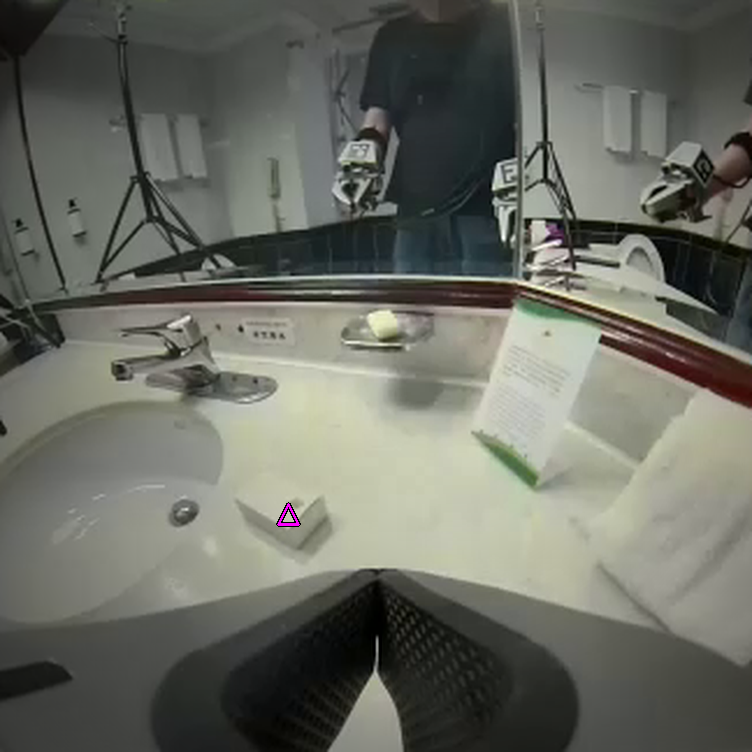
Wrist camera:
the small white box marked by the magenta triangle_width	0.047 metres
